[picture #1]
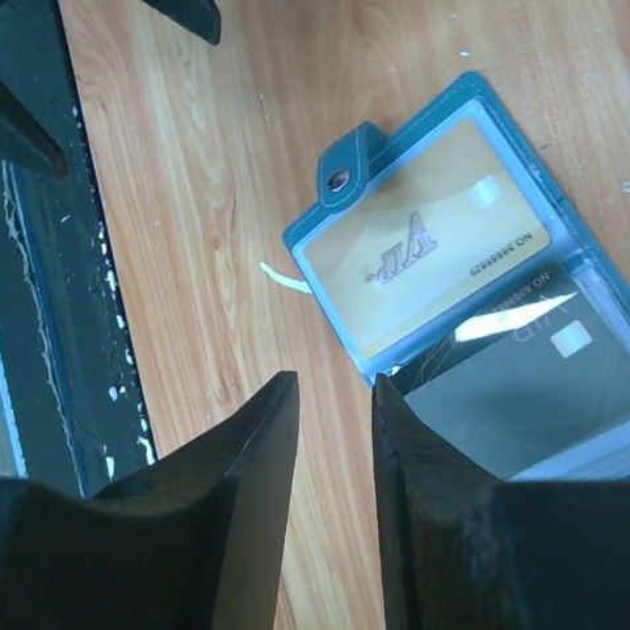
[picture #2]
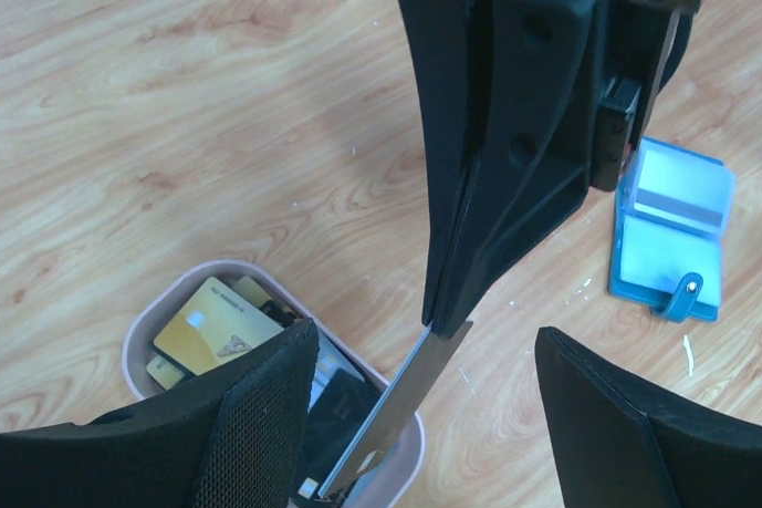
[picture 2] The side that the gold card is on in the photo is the left.
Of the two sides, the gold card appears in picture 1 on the right.
